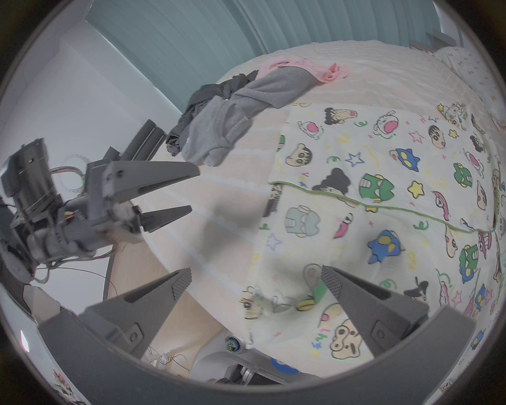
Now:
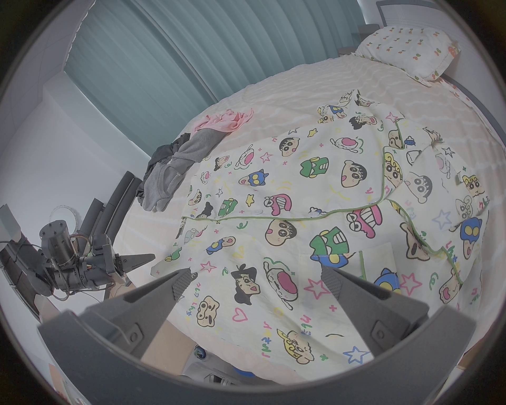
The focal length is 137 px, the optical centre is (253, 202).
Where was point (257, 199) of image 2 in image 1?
[426, 192]
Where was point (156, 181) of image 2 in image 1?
[212, 121]
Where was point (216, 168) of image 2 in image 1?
[329, 122]
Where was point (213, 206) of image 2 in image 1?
[350, 179]
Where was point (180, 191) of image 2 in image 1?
[251, 141]
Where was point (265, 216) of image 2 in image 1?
[439, 218]
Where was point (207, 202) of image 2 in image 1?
[336, 169]
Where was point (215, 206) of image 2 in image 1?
[352, 180]
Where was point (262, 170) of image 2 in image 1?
[409, 150]
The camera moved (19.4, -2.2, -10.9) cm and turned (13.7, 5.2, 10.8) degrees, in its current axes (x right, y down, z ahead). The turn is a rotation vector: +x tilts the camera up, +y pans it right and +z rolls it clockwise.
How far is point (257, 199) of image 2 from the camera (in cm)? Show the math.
Same point in image 1: (426, 192)
Lens distortion: too large to triangulate
Depth by eye ≈ 22.3 cm
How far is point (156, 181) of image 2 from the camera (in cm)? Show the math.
Same point in image 1: (212, 121)
Lens distortion: too large to triangulate
Depth by eye ≈ 42.2 cm
